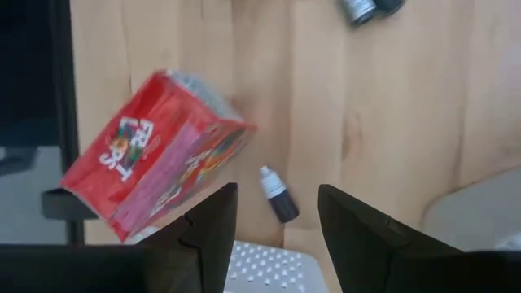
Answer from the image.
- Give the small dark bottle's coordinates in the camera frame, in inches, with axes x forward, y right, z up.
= (8.4, 0.7, -1.5)
